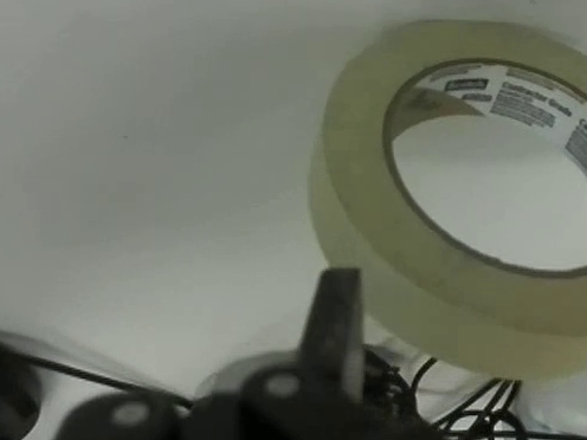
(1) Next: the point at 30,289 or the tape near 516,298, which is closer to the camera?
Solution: tape near 516,298
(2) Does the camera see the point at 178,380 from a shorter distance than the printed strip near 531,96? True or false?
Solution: false
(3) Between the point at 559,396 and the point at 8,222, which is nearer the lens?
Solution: point at 8,222
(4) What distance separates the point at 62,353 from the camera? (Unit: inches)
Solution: 16.9
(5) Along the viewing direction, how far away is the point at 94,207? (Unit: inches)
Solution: 13.3
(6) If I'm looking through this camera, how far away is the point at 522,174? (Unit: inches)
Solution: 14.2
